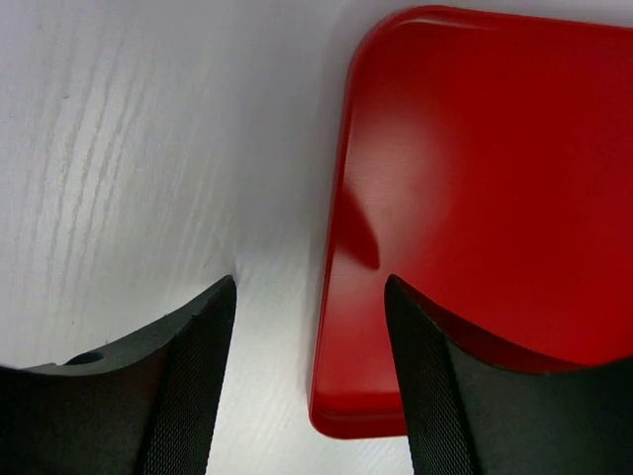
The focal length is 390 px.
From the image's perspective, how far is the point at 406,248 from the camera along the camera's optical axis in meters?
0.158

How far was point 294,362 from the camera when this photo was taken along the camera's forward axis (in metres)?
0.180

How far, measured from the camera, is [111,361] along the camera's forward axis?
0.072 metres

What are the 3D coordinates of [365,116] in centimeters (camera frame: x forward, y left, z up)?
(13.1, -1.6, 4.2)

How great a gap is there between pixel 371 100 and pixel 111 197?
0.308ft

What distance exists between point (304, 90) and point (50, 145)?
0.082 m

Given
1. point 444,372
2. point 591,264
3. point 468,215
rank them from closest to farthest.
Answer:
point 444,372
point 468,215
point 591,264

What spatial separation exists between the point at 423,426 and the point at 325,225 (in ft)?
0.251

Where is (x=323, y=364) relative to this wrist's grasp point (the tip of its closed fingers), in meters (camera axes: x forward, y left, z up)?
(0.032, -0.006, -0.040)

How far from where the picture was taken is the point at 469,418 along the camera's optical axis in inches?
2.82

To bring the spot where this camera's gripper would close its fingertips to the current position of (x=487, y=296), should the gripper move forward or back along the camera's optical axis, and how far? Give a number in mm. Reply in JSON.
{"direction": "forward", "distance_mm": 26}

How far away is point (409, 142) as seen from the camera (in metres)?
0.137

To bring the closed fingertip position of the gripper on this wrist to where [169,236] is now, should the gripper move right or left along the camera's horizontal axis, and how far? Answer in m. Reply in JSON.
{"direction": "left", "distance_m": 0.050}

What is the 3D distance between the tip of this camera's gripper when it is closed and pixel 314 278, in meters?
0.010

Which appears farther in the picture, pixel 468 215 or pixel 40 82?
pixel 468 215

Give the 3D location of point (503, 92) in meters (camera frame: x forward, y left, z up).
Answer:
(0.135, -0.065, 0.051)

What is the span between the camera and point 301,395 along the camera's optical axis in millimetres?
191

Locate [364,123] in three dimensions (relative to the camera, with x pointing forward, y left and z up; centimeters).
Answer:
(13.2, -1.6, 4.0)

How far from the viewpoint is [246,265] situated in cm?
15.2

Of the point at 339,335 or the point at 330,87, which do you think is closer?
the point at 330,87

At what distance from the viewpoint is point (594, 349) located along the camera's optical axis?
0.670 ft

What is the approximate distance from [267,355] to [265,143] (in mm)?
96

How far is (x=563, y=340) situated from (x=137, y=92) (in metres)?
0.220

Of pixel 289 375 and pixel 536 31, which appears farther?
pixel 289 375

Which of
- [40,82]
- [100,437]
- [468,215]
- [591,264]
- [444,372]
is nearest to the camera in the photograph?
[100,437]

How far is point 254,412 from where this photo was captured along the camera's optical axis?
0.192 metres

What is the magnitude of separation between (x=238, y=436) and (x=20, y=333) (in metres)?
0.111
